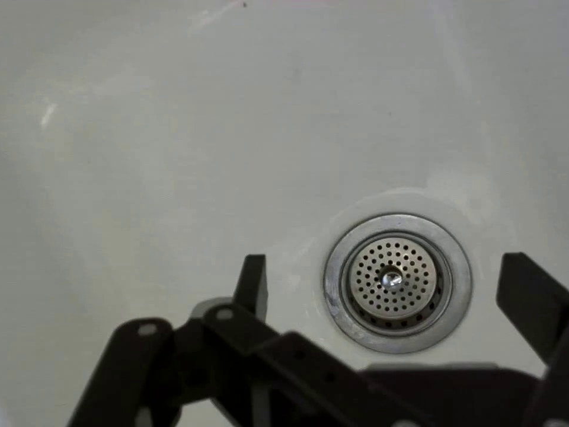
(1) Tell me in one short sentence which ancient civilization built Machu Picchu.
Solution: The Inca built Machu Picchu in the 15th century.
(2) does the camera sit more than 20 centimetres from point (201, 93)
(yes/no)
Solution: yes
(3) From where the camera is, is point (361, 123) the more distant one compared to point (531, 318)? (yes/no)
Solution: yes
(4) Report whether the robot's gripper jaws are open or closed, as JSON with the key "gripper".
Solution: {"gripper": "open"}
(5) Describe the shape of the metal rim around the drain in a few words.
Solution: A circular ring
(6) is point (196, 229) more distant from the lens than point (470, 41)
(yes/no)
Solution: yes
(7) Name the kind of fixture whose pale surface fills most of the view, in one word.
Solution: Sink
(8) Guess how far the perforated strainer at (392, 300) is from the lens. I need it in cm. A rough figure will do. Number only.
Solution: 34
